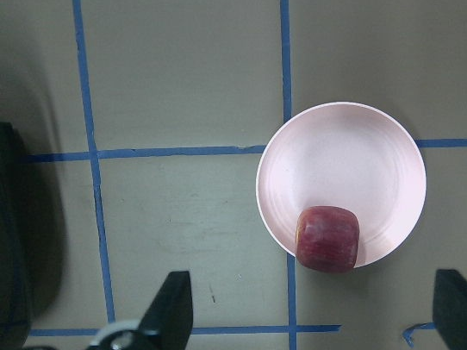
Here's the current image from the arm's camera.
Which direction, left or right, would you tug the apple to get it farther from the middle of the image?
right
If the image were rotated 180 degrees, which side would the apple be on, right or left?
left
